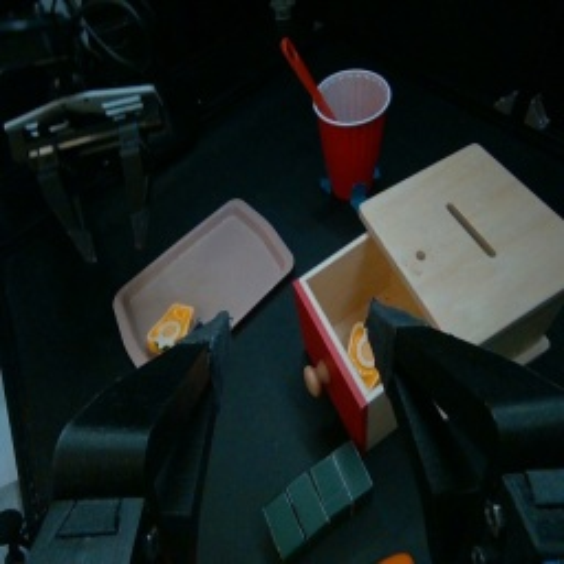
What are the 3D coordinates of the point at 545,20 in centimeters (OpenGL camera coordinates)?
(39.4, 29.3, -51.7)

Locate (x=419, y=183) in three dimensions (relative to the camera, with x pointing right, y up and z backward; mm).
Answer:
(153, 81, -389)

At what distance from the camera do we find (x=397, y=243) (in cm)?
34.8

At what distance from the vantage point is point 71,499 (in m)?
0.07

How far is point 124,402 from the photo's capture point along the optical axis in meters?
0.08

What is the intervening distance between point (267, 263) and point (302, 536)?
0.948 ft

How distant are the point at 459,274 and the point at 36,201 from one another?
737mm

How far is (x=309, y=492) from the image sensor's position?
1.019 ft

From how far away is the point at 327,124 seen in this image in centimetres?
47.4

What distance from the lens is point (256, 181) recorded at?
61.7 cm

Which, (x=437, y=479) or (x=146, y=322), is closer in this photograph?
(x=437, y=479)

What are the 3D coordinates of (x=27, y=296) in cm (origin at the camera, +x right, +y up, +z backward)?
(-41.4, -1.9, -55.3)

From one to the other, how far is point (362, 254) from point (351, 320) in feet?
0.24

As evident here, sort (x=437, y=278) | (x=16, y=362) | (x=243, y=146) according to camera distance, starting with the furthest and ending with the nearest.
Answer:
(x=243, y=146) > (x=16, y=362) > (x=437, y=278)

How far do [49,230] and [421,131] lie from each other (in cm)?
69.2

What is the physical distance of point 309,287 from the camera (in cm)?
36.3

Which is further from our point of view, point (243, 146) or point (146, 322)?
point (243, 146)

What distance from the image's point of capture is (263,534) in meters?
0.34

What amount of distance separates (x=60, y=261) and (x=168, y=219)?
19.1cm

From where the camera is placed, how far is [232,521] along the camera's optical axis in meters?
0.35

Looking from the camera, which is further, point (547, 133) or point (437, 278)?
point (547, 133)

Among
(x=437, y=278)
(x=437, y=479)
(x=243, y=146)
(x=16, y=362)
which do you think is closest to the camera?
(x=437, y=479)

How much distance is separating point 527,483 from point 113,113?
14.46 inches
